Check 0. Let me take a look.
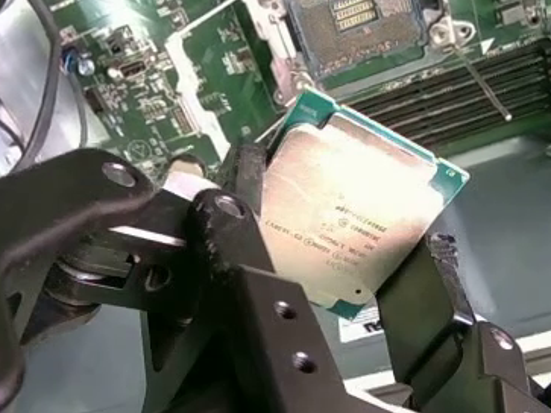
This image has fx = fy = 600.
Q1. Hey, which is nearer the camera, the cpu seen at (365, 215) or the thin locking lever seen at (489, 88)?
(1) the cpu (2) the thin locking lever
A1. (1)

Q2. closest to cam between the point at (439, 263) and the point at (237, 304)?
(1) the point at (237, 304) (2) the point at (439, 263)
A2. (1)

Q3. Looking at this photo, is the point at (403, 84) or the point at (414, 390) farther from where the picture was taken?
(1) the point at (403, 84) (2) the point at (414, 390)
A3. (1)

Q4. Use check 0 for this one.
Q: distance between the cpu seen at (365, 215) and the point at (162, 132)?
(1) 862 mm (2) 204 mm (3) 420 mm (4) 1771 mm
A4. (2)

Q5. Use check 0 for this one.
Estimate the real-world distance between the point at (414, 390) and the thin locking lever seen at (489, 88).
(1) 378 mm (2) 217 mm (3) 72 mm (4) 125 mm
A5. (2)

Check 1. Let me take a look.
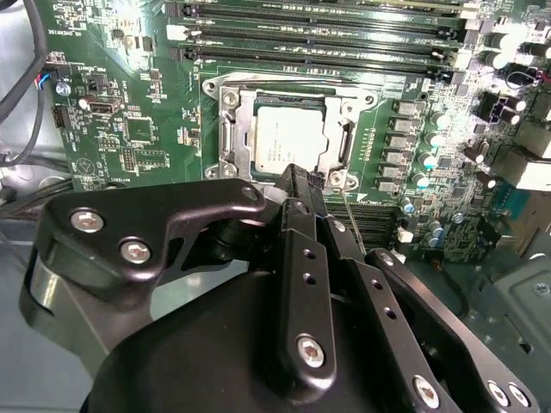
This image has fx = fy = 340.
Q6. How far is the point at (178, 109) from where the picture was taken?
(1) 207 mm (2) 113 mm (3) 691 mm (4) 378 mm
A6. (1)

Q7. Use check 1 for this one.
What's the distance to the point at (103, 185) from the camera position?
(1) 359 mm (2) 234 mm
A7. (2)

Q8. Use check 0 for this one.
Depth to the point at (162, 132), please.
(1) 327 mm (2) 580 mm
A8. (1)

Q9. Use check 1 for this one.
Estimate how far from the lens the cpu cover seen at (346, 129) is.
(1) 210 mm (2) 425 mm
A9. (1)

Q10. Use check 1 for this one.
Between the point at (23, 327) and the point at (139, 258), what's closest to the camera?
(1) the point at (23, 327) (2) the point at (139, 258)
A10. (2)

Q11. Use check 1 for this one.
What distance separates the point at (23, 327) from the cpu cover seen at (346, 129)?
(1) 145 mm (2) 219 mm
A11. (2)

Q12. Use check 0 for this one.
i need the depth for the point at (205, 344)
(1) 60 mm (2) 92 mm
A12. (2)

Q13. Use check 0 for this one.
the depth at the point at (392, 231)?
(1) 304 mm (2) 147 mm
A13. (2)

